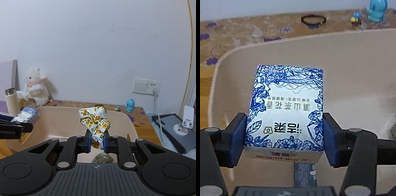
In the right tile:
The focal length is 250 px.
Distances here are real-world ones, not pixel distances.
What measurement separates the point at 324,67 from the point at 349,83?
54mm

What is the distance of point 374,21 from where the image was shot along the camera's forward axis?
602mm

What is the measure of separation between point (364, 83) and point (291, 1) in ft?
1.123

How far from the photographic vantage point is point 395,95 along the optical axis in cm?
38.8

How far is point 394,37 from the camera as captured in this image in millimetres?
330

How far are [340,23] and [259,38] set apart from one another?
20.5cm

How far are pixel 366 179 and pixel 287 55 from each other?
25.0 cm

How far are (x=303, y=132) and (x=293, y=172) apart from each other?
0.520ft

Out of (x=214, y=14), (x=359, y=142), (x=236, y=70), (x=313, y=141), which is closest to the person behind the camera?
(x=359, y=142)

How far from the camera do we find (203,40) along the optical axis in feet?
1.682

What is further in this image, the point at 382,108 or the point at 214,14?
the point at 214,14

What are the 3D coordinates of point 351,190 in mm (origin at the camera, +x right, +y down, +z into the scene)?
(15, 26, 66)

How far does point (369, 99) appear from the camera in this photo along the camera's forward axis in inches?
15.15

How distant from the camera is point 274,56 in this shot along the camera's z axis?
0.992 ft

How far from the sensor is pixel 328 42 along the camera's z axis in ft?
1.024

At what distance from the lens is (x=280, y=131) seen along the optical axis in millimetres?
142

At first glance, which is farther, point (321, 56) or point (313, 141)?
point (321, 56)

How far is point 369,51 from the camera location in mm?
335

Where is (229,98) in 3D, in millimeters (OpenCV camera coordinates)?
(-79, 2, 285)

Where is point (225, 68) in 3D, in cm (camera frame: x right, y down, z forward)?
(-8.0, -3.1, 26.8)

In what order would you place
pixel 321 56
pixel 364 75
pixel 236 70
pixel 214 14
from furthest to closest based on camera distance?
pixel 214 14, pixel 364 75, pixel 321 56, pixel 236 70

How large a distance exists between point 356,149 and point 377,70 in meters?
0.293

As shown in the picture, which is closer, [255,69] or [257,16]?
[255,69]
